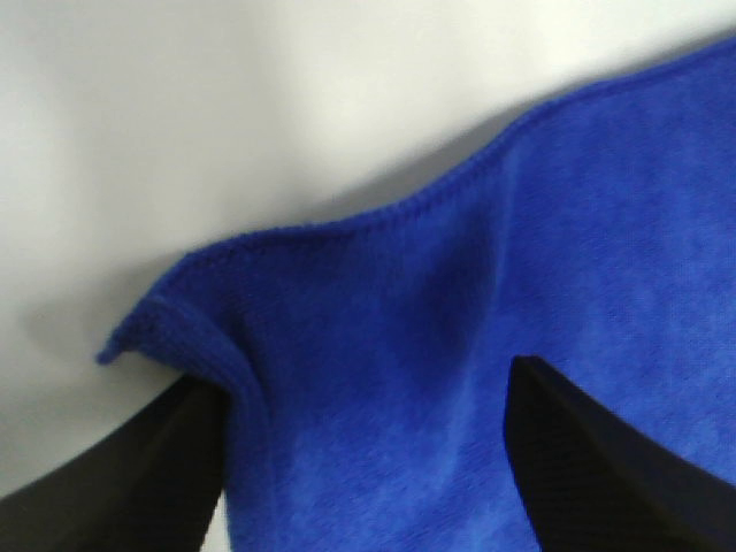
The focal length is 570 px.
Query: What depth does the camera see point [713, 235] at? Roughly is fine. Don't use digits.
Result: sixteen centimetres
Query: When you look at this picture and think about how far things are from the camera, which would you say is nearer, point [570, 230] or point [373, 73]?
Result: point [373, 73]
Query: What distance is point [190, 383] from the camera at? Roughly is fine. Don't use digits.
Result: ten centimetres
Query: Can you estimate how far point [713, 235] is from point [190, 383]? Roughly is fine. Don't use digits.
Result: fourteen centimetres
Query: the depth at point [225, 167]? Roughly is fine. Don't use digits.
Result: eleven centimetres
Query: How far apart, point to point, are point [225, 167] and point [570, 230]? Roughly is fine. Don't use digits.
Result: eight centimetres
